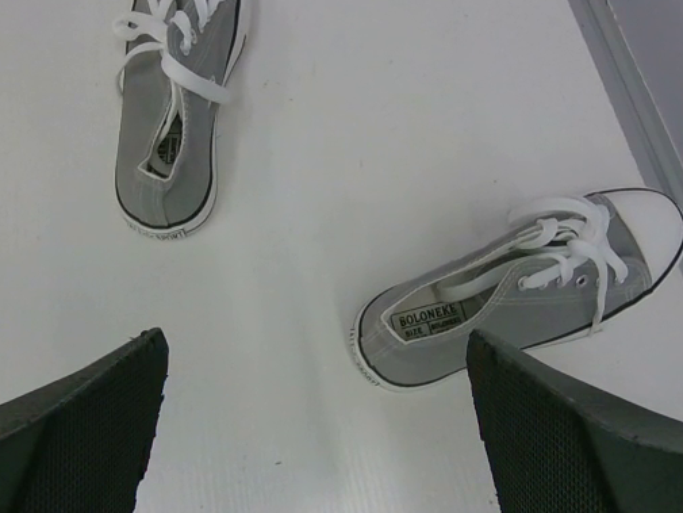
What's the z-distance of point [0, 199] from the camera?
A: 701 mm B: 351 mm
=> B
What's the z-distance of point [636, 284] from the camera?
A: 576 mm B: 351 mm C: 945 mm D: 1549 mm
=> B
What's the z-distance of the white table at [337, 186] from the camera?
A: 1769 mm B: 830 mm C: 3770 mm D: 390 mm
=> D
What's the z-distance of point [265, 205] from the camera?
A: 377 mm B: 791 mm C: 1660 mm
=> A
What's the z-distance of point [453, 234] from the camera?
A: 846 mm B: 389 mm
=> B
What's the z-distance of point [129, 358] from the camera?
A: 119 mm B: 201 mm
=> A
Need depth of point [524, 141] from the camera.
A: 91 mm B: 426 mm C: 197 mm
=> B
